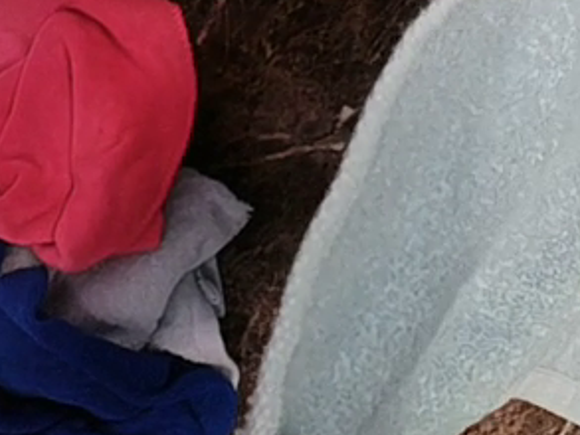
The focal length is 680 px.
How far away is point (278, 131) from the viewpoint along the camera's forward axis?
33.9 centimetres

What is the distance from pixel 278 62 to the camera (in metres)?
0.339

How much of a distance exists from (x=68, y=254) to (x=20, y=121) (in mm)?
72

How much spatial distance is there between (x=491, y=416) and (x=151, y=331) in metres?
0.164

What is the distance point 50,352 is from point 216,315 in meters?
0.085

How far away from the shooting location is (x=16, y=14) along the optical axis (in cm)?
36.4

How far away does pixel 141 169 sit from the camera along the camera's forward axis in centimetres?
30.4

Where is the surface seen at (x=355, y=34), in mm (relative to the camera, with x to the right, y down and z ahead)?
(33, -89, 324)

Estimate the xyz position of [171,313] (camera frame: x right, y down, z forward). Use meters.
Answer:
(-0.056, 0.047, 0.321)

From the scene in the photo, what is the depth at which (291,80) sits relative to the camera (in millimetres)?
336

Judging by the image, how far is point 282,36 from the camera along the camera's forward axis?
1.112 ft

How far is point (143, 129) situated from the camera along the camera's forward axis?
312 mm

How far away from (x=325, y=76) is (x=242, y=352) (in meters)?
0.146

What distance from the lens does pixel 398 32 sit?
1.040ft

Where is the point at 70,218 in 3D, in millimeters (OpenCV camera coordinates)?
(-97, 2, 291)

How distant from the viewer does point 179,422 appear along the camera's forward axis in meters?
0.331

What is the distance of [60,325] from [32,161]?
8.0 centimetres
